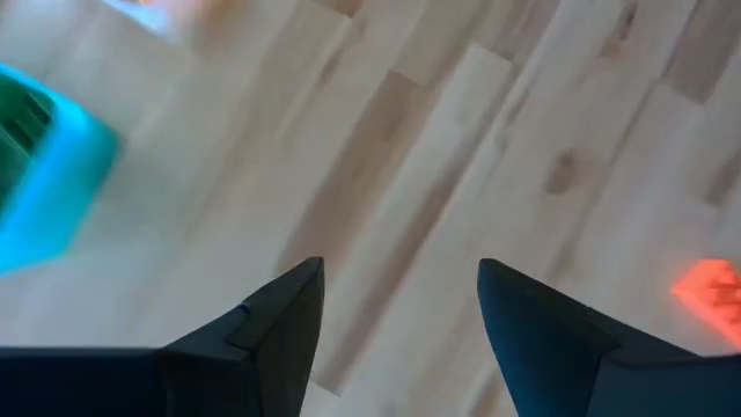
sideways and up-down TCP shift to the teal bin @ (x=58, y=144) ... left: 20.0 centimeters; up: 1.7 centimeters
sideways and up-down TCP shift to the orange block @ (x=709, y=287) ... right: 22.0 centimeters; down: 8.0 centimeters
range to the orange block @ (x=709, y=287) ... 25.4 centimeters
the teal bin @ (x=58, y=144) forward distance from tips along the gripper's pointing direction ... 12.6 centimeters
